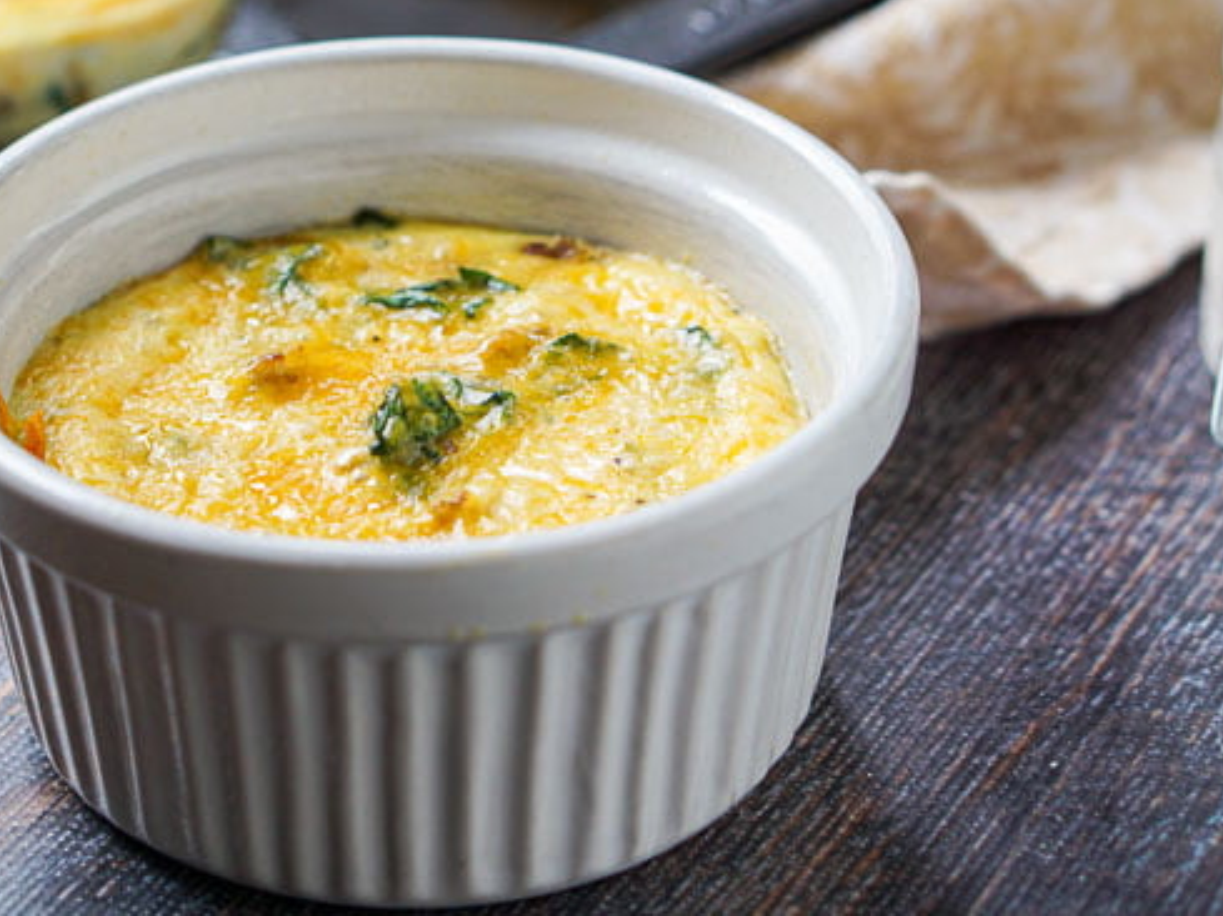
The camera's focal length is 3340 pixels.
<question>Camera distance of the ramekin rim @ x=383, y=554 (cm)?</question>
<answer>Roughly 29.0 cm from the viewpoint.</answer>
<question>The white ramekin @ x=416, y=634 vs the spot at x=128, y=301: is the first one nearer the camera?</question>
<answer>yes</answer>
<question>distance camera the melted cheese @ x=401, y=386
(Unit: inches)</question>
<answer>I'd estimate 12.8 in.</answer>
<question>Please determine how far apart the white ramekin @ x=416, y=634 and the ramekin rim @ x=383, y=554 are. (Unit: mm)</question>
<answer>About 9 mm apart.</answer>
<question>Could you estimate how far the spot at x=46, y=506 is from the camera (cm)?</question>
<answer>29.9 cm from the camera.</answer>
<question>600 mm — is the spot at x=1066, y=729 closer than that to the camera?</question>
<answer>yes</answer>
